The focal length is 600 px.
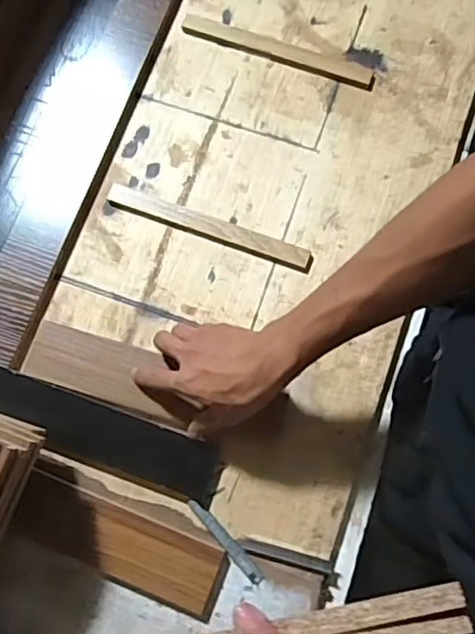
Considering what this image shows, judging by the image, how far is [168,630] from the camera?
580mm

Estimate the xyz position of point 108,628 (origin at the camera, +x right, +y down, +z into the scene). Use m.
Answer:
(-0.124, 0.301, 0.584)

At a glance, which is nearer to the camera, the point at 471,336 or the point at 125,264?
the point at 471,336

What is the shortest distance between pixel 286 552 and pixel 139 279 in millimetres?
321

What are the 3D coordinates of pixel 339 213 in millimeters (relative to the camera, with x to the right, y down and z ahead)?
(114, -116, 675)

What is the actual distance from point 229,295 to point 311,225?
0.122 meters

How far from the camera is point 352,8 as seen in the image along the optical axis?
0.741 meters

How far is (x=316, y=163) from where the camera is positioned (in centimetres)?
68.9

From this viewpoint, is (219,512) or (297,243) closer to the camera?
(219,512)

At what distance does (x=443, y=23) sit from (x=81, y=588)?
2.497 ft

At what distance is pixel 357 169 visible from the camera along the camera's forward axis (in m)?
0.688

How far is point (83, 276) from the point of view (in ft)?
2.165

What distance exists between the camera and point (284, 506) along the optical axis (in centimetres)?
61.3

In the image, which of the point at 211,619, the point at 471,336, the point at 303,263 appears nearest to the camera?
the point at 471,336

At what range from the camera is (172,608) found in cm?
58.7

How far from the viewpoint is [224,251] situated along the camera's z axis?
2.183ft

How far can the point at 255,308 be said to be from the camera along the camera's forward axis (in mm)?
656

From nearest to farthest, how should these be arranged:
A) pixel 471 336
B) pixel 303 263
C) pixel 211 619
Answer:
pixel 471 336, pixel 211 619, pixel 303 263

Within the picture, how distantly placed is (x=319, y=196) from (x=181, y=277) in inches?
7.12

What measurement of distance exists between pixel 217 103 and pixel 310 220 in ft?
0.599

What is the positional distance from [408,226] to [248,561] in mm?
361

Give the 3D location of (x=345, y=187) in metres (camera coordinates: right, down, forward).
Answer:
(0.123, -0.147, 0.683)
